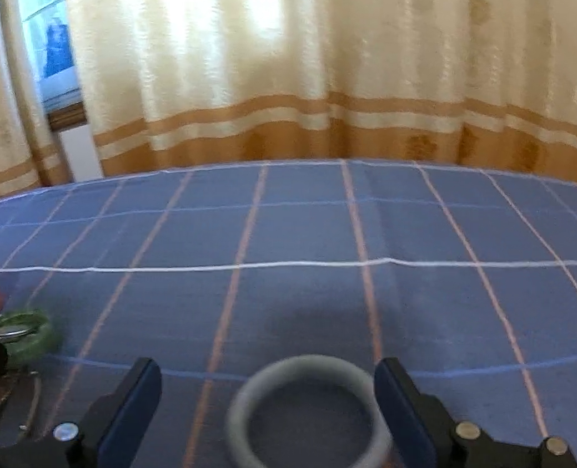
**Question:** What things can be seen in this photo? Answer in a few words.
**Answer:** Curtains, a checked blue surface, a pale ring, a green object, gripper fingers

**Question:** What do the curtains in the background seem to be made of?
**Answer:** The curtains seem to be made of fabric.

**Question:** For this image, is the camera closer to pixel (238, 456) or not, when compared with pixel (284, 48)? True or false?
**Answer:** true

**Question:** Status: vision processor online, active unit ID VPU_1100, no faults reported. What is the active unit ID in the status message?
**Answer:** The active unit ID is VPU_1100.

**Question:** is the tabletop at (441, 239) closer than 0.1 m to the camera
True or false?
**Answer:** false

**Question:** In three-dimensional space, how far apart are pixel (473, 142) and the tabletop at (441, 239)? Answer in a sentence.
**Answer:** Going straight from pixel (473, 142) to the tabletop at (441, 239) covers 0.593 m.

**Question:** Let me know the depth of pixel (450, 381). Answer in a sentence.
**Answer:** Pixel (450, 381) sits 0.148 m from the camera.

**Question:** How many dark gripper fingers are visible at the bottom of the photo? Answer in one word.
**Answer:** Two

